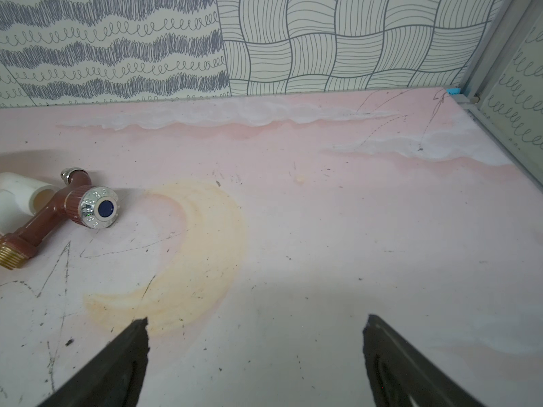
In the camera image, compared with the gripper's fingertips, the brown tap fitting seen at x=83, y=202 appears higher.
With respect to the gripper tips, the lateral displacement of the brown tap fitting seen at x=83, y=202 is 0.152 metres left.
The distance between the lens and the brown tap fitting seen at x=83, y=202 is 0.203 metres.
